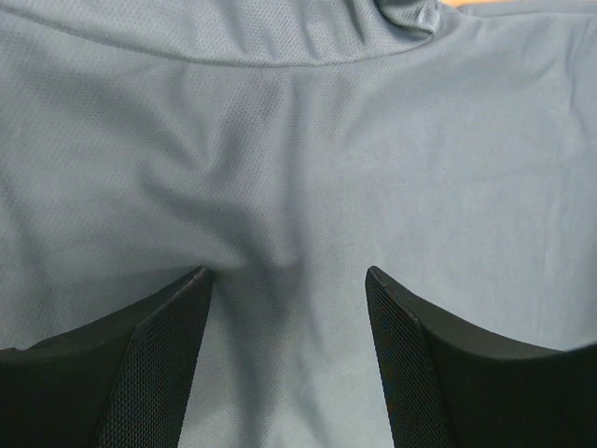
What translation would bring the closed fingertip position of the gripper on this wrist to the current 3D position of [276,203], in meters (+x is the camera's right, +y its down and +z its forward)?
(-0.004, -0.029, 0.010)

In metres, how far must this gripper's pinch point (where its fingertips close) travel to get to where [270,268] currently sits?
0.017

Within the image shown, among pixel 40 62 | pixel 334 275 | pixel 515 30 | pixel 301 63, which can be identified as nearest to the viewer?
pixel 40 62

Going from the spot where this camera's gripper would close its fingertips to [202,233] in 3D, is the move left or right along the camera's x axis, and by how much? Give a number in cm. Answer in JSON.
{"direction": "left", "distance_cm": 3.3}

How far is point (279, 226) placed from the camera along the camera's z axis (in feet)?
0.531

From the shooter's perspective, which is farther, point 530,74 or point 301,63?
point 530,74

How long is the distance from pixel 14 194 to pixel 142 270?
0.158 ft

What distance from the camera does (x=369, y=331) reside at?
19.7cm

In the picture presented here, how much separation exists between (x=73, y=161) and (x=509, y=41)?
8.78 inches

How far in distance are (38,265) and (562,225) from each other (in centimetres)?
30.4

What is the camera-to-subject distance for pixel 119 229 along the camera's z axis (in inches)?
5.31

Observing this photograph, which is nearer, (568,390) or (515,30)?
(568,390)

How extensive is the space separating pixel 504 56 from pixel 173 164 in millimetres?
186

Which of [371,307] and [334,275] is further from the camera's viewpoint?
[334,275]

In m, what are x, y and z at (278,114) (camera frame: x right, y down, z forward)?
(-0.009, -0.048, 0.152)

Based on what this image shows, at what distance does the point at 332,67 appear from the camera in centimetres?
15.9

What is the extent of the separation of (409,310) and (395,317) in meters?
0.010

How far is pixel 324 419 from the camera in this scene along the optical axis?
195 mm

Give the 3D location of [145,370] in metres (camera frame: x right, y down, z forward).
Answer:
(-0.038, 0.035, 0.090)

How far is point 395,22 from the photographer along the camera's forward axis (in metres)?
0.168

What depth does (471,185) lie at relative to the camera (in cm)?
20.8

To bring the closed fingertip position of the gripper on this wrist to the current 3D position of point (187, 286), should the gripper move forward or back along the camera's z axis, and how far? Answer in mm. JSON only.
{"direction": "back", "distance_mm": 28}

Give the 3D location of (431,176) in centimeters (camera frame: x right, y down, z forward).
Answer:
(7.0, -2.8, 19.4)

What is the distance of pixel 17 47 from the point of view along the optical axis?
0.112 meters

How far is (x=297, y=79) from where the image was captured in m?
0.153

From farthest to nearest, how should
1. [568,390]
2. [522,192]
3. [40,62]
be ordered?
[522,192] → [40,62] → [568,390]

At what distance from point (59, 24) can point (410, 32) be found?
0.472 feet
